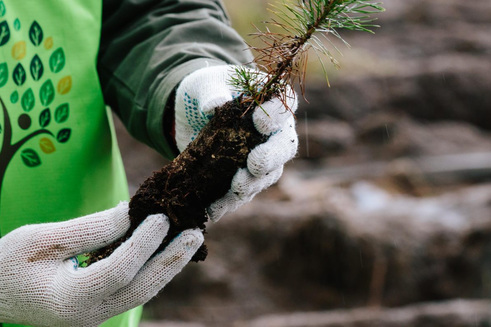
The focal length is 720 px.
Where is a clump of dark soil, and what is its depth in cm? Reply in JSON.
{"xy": [194, 177], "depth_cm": 51.9}
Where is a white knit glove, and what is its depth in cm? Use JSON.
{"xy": [260, 157], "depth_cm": 50.4}
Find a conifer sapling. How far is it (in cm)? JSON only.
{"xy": [272, 79], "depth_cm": 50.5}
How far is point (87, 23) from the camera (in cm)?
63.2
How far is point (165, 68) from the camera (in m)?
0.608
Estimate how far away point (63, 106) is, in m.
0.622
